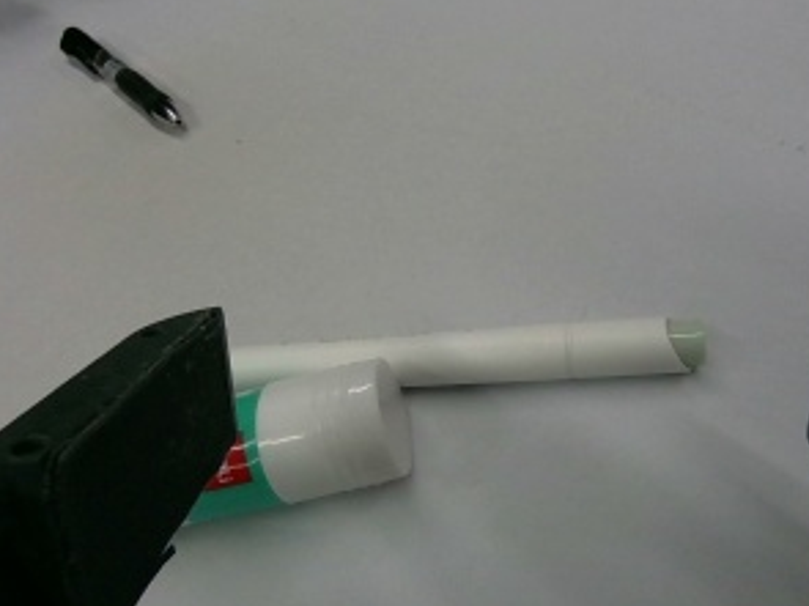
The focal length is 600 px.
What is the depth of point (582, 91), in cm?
20.3
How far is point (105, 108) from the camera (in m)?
0.27
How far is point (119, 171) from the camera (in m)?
0.23
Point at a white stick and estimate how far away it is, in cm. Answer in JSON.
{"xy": [626, 346], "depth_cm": 13.4}
